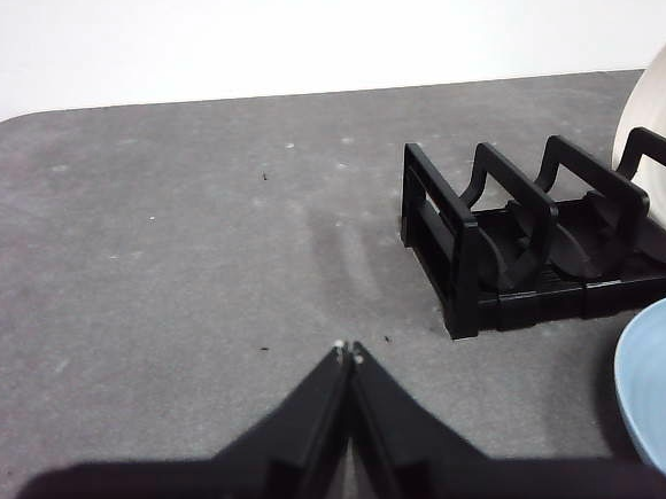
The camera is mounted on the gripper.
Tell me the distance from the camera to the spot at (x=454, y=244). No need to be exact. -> 29 cm.
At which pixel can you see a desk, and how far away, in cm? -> (x=180, y=242), 41 cm
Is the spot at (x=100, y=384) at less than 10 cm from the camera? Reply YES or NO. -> NO.
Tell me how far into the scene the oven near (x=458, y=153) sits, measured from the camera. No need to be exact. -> I don't see any oven in this image.
